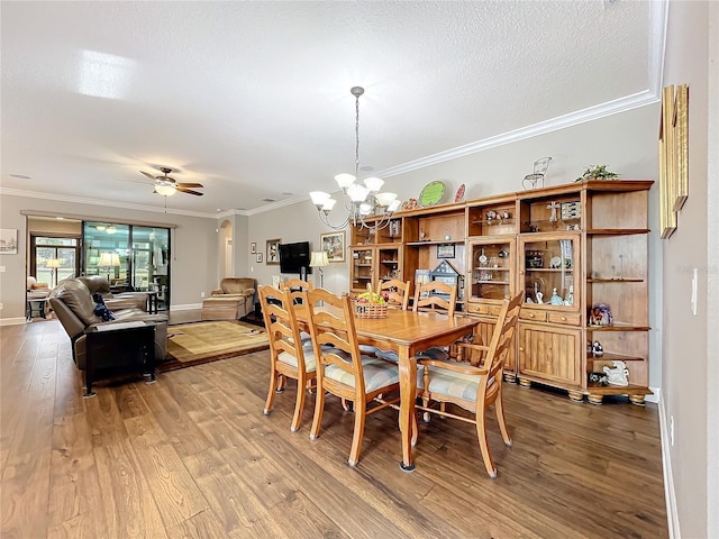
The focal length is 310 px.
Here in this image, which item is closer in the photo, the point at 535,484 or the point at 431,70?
the point at 535,484

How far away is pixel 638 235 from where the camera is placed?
286 cm

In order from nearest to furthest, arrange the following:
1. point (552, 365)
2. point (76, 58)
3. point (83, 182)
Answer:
point (76, 58) → point (552, 365) → point (83, 182)

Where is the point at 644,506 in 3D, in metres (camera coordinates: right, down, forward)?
(1.42, 1.19, 1.56)

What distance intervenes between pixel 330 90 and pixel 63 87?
7.53ft

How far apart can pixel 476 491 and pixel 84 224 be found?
9245 mm

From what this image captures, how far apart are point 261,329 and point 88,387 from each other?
295cm

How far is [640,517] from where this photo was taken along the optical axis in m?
1.50

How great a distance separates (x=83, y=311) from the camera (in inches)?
127

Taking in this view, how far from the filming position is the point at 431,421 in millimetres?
2443

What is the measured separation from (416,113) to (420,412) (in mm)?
2833

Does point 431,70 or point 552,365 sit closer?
point 431,70

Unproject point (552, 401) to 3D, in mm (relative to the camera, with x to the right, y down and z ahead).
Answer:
(1725, 1182, 2795)

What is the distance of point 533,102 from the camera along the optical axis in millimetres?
2932

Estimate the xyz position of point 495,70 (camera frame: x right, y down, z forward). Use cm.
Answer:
(107, -156, 245)

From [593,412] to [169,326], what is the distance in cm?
649

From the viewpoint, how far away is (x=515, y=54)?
2273 mm

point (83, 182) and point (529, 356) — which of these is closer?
point (529, 356)

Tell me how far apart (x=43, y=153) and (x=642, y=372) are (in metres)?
7.42

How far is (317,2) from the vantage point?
1.83 meters

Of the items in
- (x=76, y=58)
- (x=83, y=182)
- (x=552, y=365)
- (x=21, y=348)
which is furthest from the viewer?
(x=83, y=182)

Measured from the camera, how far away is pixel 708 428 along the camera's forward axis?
707mm

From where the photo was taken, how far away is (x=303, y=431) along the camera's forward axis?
89.4 inches
